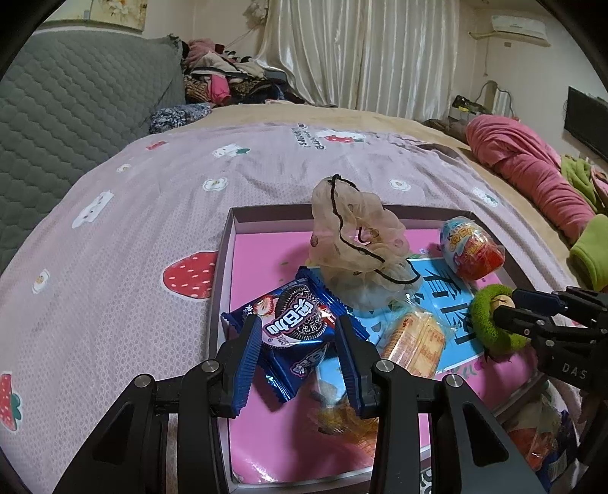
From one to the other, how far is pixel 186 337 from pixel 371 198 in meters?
0.179

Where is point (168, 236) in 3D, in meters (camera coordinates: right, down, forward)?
(-0.137, -0.024, 0.218)

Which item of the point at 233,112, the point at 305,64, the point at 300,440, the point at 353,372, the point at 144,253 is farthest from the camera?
the point at 305,64

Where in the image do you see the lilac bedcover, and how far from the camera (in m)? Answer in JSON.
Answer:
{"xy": [133, 247], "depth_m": 0.202}

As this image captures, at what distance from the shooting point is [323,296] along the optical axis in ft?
0.516

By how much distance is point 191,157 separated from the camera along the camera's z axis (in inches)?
14.70

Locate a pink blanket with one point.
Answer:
(532, 175)

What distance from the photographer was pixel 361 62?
1.669m

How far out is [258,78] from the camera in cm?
130.6

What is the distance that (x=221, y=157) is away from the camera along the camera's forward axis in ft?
1.201

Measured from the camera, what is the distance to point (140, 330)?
0.464 ft

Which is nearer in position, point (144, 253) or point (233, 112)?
point (144, 253)

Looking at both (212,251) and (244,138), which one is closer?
(212,251)

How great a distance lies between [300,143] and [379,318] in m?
0.401

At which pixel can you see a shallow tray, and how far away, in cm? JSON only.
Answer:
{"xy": [266, 213], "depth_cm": 22.3}

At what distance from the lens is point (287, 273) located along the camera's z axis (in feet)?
0.647

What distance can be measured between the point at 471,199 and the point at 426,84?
2.697 meters

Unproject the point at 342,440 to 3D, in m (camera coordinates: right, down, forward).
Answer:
(0.025, 0.104, 0.105)

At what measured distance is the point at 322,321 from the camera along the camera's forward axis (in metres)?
0.140

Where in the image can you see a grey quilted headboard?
[57, 125]

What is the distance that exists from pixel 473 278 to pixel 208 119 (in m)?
1.065

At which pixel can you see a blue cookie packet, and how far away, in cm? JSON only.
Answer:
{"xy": [296, 319], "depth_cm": 13.8}
